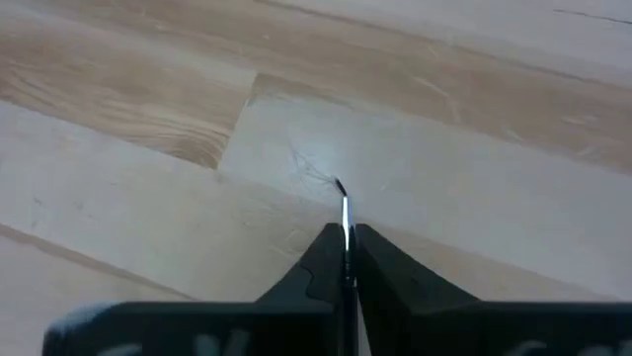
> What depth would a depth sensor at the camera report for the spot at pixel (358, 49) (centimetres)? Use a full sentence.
Along the camera's viewing axis, the spot at pixel (358, 49) is 12.0 centimeters out.
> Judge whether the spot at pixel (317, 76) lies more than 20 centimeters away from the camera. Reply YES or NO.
NO
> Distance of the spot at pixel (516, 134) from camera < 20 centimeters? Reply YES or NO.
YES
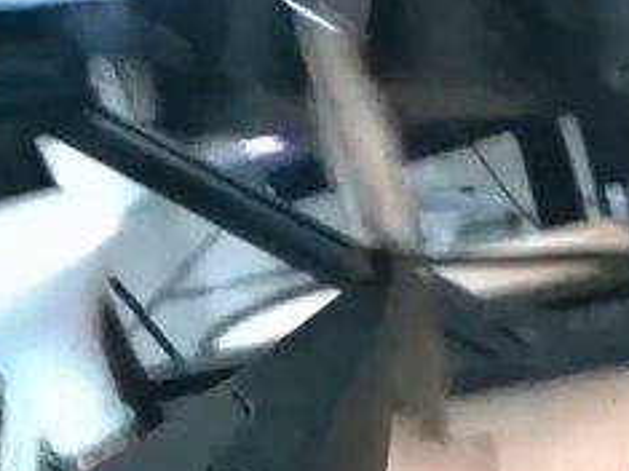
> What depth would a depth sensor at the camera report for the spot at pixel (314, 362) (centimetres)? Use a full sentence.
Along the camera's viewing axis, the spot at pixel (314, 362) is 8.3 centimeters out.
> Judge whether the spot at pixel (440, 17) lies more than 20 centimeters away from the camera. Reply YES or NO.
NO
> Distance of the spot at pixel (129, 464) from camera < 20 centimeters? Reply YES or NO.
YES
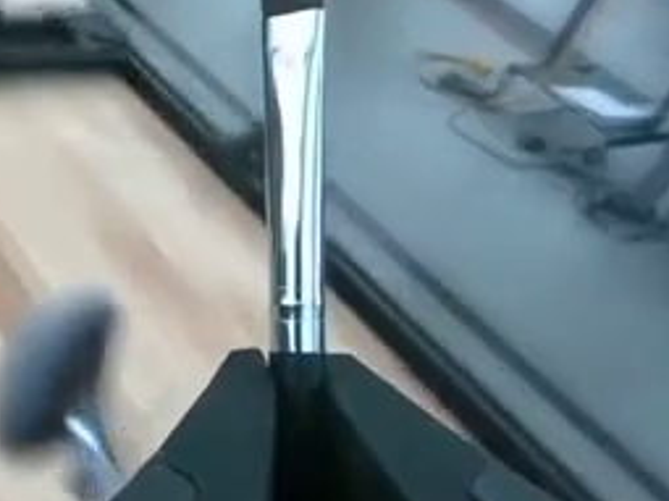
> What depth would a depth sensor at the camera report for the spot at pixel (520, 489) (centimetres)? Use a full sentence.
Along the camera's viewing axis, the spot at pixel (520, 489) is 7.3 centimeters out.
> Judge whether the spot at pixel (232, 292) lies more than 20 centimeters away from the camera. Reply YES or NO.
YES
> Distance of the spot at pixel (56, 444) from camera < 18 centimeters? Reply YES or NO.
NO
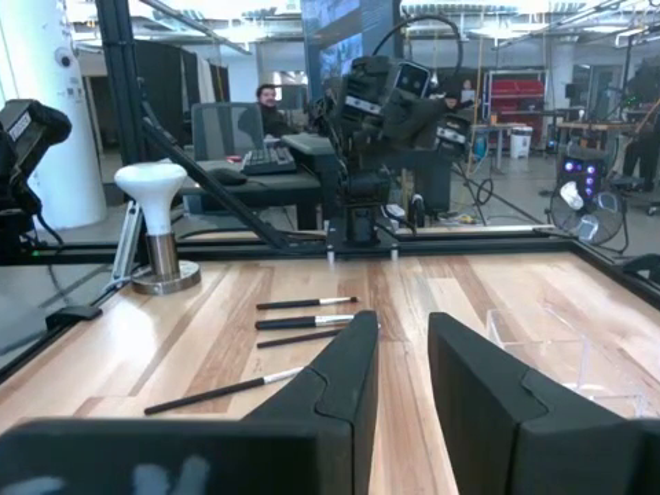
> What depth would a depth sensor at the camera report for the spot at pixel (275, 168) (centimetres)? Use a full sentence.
Along the camera's viewing axis, the spot at pixel (275, 168) is 124.6 centimeters out.
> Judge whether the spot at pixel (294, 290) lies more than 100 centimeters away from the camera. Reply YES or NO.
NO
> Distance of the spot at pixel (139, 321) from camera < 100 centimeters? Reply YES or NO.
YES
